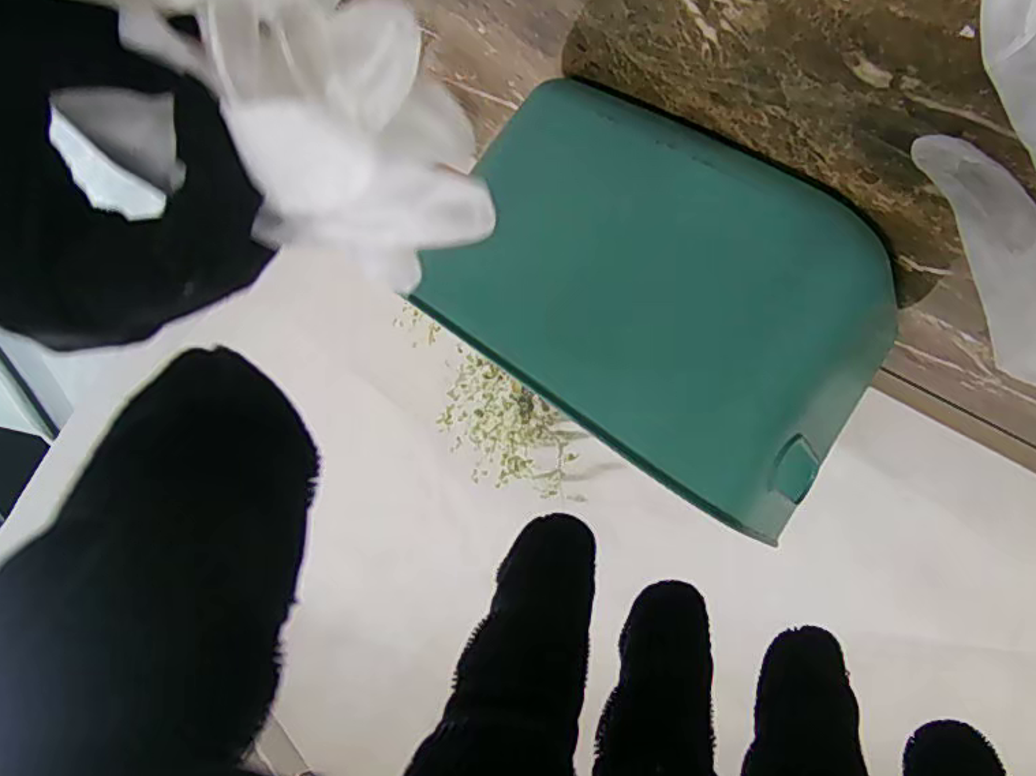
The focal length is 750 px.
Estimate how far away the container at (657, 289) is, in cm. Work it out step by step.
Physical span ≈ 14.6 cm
Edges: (583, 425), (749, 153)
Span in the image = √((749 − 583)² + (425 − 153)²) = 319 px
Depth = focal length × physical span ÷ span in the image = 750 × 14.6 ÷ 319 = 34.3 cm
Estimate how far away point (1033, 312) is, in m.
0.27
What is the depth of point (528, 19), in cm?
36.0
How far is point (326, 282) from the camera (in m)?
0.96
